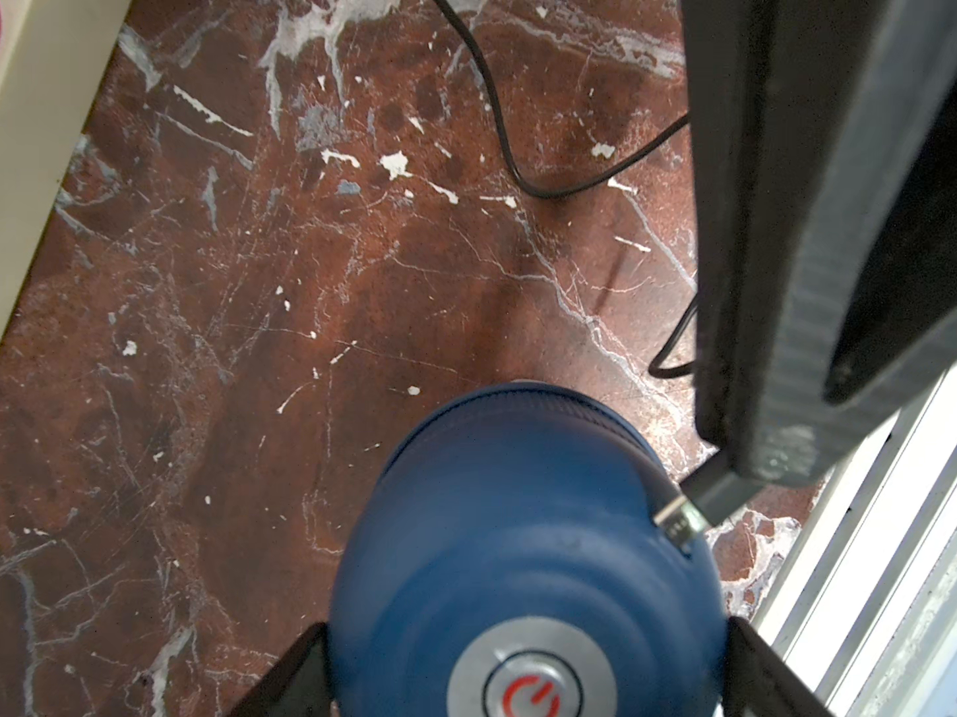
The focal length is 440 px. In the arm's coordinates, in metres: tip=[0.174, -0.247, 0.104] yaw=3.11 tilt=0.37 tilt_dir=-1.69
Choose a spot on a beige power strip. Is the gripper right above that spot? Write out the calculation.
Beige power strip: at (10, 116)
Going straight down, the gripper lands at: (519, 644)
Gap right in the picture ≈ -0.166 m
Gap up in the picture ≈ 0.130 m
Picture right, in the arm's axes = (cos(yaw), sin(yaw)) = (cos(3.11), sin(3.11)) = (-1.000, 0.032)
Picture up, in the arm's axes = (-sin(yaw), cos(yaw)) = (-0.032, -1.000)
Move = gap right * picture right + gap up * picture up = -0.166 * (-1.000, 0.032) + 0.130 * (-0.032, -1.000) = (0.162, -0.135) m
Target = tip + move = (0.174, -0.247) + (0.162, -0.135) = (0.336, -0.382) m
Distance to move = sqrt(0.162^2 + (-0.135)^2) = 0.211 m
Lined up (within 0.02 m)? 0.211 >= 0.02, so no
